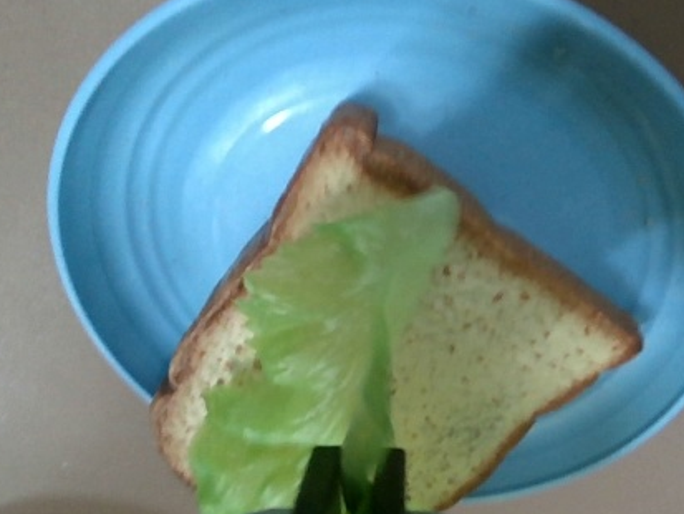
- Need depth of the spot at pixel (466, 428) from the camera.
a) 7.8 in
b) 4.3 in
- a)
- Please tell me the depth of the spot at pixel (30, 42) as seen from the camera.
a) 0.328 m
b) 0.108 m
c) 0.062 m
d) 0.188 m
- d)
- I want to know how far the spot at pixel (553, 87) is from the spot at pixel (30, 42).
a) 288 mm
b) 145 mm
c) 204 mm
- b)
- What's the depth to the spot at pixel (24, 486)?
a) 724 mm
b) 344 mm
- b)
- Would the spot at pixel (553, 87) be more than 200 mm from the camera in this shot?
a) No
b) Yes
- a)
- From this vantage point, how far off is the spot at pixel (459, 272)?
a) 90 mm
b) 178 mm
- b)
